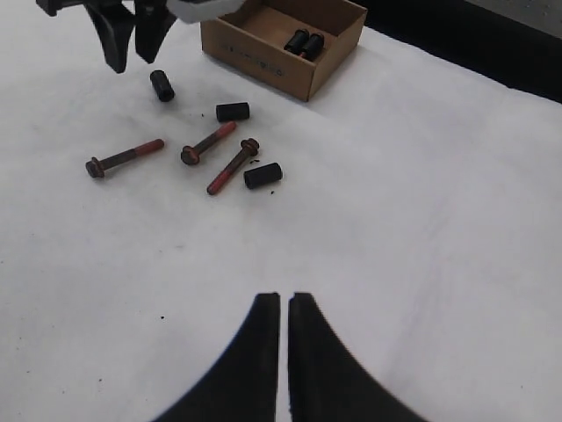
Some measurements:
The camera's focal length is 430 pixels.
### I'd like the distance from the camera to the surface at (270, 222). Answer in inches. A rough figure will do.
Somewhere near 16 in.

### In this photo, does the surface at (281, 350) lie less than 6 in from the point the shot was taken from? True or false?
true

### Tell me the distance between the surface at (138, 380) and the surface at (57, 158). Answer in inches. A rough figure will do.
Around 9 in, point to point.

### am i right that the surface at (57, 158) is further from camera than the surface at (138, 380)
True or false?
true

### Straight-line distance, the surface at (18, 384) to the surface at (281, 350) in inches? A rough figure will do.
Roughly 11 in in a straight line.

